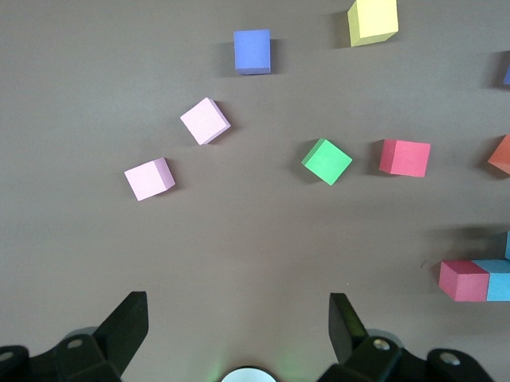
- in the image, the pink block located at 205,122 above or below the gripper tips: above
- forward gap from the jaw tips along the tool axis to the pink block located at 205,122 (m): 0.395
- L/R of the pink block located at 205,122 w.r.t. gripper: left
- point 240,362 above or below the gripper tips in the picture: below
